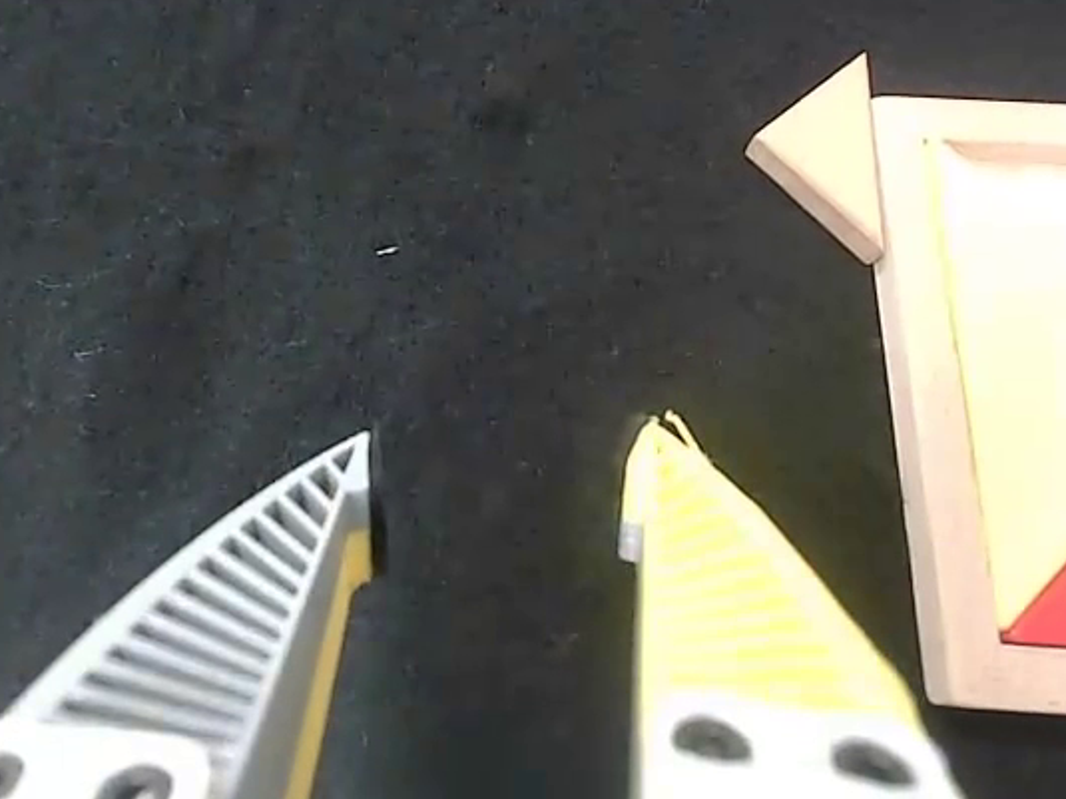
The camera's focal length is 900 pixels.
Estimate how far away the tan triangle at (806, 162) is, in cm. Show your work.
Physical size ≈ 2.3 cm
Endpoints: (759, 167), (876, 157)
Size in the image = √((876 - 759)² + (167 - 157)²) = 117 px
Depth = focal length · physical size / size in the image = 900 · 2.3 / 117 = 17.7 cm
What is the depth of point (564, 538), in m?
0.168
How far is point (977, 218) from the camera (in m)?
0.184
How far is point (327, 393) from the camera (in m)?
0.178
